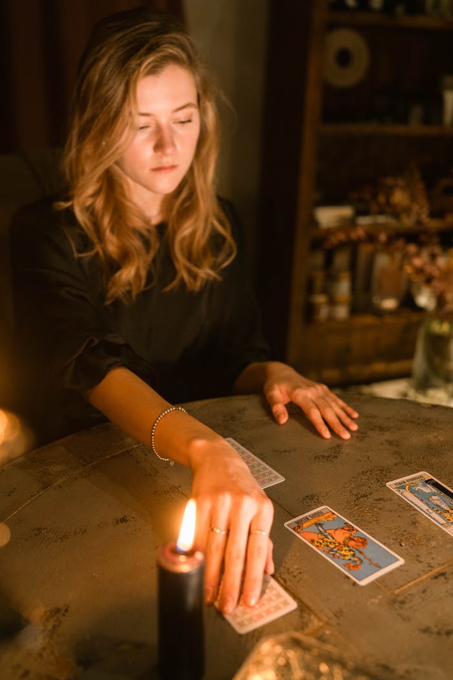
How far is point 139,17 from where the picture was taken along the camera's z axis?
136cm

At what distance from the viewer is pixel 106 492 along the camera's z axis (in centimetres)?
96

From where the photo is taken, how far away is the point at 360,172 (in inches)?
128

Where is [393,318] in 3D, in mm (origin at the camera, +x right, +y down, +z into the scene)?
(870, -113, 3122)

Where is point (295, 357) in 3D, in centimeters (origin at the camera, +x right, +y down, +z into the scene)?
(35, 9, 302)

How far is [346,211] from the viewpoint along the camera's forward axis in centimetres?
297

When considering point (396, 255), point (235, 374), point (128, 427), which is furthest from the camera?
point (396, 255)

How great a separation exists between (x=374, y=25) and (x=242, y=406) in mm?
2428

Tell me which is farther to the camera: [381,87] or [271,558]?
[381,87]

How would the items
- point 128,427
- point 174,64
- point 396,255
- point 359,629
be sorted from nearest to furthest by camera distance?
point 359,629
point 128,427
point 174,64
point 396,255

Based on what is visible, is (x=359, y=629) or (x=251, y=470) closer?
(x=359, y=629)

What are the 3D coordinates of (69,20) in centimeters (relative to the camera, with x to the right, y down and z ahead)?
(-61, -124, 232)

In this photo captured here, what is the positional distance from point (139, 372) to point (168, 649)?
690 millimetres

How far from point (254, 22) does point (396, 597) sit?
2.78 metres

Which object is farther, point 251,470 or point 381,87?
point 381,87

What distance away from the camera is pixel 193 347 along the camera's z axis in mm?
1712

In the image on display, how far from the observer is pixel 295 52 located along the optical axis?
8.54ft

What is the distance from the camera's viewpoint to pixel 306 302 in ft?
9.96

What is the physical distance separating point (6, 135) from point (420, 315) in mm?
2168

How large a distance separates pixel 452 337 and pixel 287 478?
1633 mm

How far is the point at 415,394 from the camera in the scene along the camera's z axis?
254 cm

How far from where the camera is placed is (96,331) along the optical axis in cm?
122

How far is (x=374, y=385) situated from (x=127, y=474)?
236 cm
